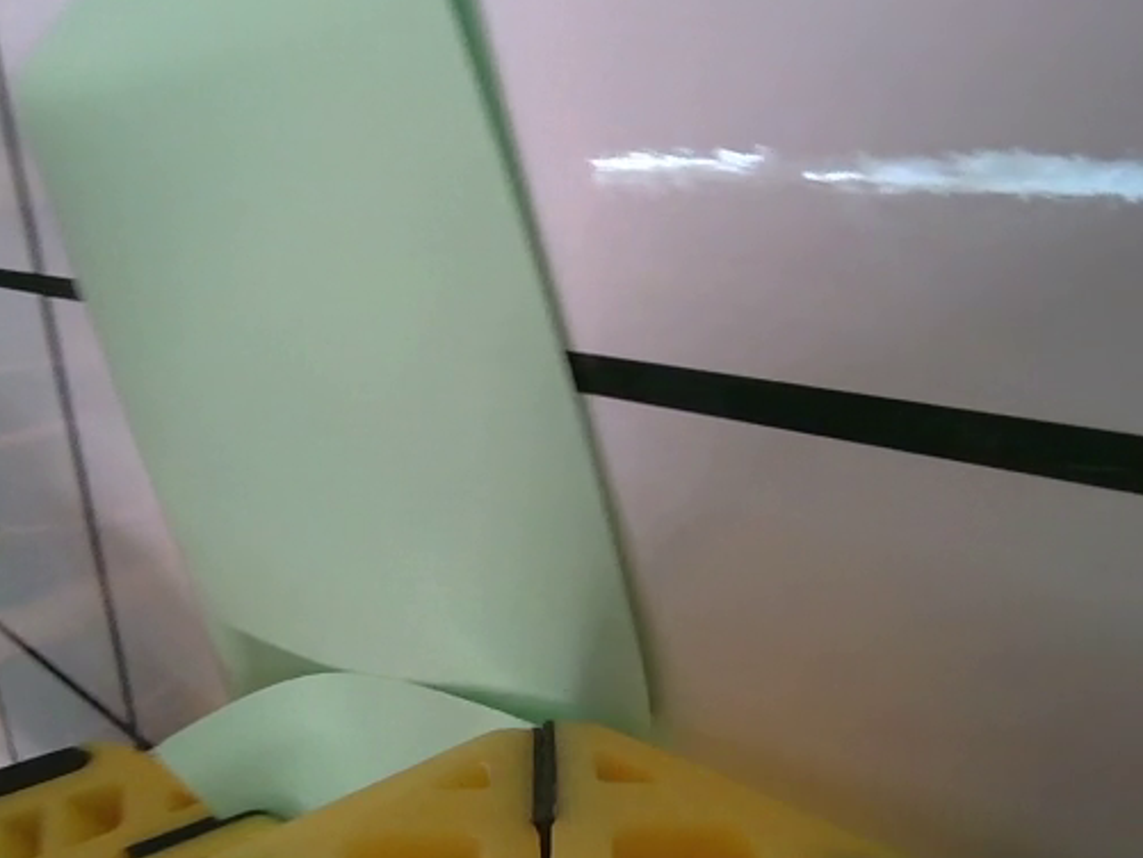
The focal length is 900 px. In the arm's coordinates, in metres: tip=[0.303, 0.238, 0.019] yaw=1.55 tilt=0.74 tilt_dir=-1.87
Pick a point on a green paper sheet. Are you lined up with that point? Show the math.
Green paper sheet: pixel (256, 117)
Spot straight below the gripper: (600, 738)
Offset right in the picture ≈ -0.049 m
Offset up in the picture ≈ 0.068 m
Picture right, in the arm's axes = (cos(yaw), sin(yaw)) = (cos(1.55), sin(1.55)) = (0.021, 1.000)
Picture up, in the arm's axes = (-sin(yaw), cos(yaw)) = (-1.000, 0.021)
Move = offset right * picture right + offset up * picture up = -0.049 * (0.021, 1.000) + 0.068 * (-1.000, 0.021) = (-0.069, -0.048) m
Target = tip + move = (0.303, 0.238) + (-0.069, -0.048) = (0.234, 0.190) m
Length of the move = sqrt((-0.069)^2 + (-0.048)^2) = 0.084 m
Lined up (within 0.02 m)? 0.084 >= 0.02, so no
